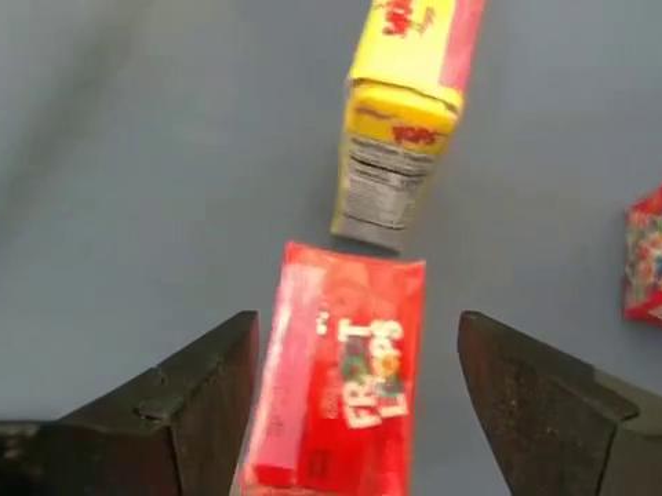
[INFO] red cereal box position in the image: <344, 372>
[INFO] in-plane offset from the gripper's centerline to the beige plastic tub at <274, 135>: not found
